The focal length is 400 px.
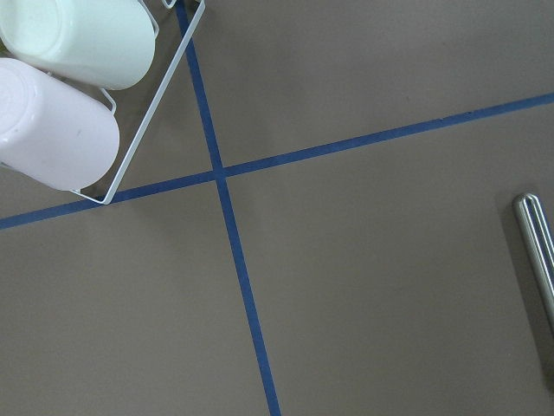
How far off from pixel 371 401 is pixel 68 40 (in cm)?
38.8

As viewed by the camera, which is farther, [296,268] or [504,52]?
[504,52]

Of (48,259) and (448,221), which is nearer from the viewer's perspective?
(48,259)

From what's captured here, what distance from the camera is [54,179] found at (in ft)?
0.93

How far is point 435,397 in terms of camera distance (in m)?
0.39

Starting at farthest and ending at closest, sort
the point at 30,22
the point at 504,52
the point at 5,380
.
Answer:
the point at 504,52 > the point at 5,380 > the point at 30,22

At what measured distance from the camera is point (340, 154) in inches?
15.91

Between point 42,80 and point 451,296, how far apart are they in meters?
0.39

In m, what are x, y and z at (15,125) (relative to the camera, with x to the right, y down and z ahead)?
(-0.149, -0.048, 0.227)

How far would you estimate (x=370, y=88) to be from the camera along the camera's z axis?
0.41m

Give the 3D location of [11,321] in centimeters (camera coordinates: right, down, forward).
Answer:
(-24.8, 10.4, 37.4)

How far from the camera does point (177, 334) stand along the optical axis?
382 mm

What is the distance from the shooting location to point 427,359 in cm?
39.4

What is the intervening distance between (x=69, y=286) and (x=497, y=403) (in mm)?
429

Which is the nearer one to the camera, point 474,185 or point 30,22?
point 30,22

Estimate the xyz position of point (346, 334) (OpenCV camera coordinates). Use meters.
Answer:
(0.067, 0.121, 0.391)

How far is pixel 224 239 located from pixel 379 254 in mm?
153

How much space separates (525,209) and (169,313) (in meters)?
0.36

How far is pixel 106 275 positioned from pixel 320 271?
8.06 inches

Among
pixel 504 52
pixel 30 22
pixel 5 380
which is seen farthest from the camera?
pixel 504 52

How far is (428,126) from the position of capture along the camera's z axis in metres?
0.41

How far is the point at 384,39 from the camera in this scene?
416 millimetres

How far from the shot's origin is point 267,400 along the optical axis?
38.2 centimetres
